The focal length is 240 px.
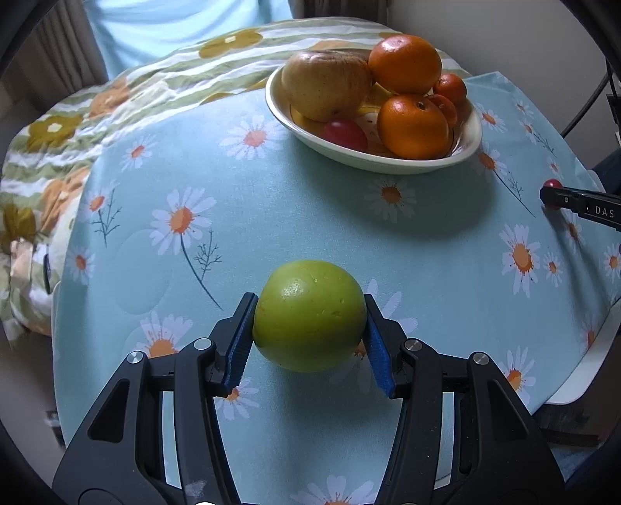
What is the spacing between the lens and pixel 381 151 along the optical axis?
0.176 meters

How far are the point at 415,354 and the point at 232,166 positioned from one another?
0.182 metres

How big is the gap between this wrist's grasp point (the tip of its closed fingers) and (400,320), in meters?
0.058

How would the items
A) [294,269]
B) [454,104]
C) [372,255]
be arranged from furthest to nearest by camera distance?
[454,104] → [372,255] → [294,269]

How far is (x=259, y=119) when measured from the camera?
0.209m

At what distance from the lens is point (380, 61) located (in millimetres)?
138

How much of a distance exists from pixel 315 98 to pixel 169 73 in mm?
849

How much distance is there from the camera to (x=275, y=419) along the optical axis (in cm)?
10.9

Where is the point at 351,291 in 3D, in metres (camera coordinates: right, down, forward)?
(0.017, 0.022, 0.093)

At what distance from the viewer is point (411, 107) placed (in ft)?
0.452

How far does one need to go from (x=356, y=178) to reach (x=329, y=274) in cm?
10.2

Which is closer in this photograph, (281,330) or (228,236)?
(281,330)

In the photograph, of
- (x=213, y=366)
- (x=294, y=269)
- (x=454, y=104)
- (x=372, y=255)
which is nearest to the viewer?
(x=213, y=366)

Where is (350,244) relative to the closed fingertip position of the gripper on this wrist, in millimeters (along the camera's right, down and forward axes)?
(27, -30, 23)

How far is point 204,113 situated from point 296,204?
0.539 feet

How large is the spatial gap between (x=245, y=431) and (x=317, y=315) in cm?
10.1

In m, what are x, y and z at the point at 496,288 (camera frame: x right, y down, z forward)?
(0.139, 0.038, 0.133)

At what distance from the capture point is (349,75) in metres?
0.140

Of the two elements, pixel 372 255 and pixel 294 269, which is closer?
pixel 294 269

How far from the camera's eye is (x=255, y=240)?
0.157m

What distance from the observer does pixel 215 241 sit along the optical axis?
158 mm

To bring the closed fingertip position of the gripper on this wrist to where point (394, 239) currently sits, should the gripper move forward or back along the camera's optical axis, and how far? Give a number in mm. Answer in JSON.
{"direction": "forward", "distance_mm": 23}

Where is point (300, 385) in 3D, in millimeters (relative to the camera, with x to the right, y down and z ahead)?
(-5, 85, 119)

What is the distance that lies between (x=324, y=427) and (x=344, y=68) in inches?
9.17

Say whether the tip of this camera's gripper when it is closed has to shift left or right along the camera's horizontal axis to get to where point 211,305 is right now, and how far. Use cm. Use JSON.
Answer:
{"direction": "left", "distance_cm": 6.2}

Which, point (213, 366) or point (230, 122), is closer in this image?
point (213, 366)

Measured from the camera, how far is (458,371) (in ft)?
0.200
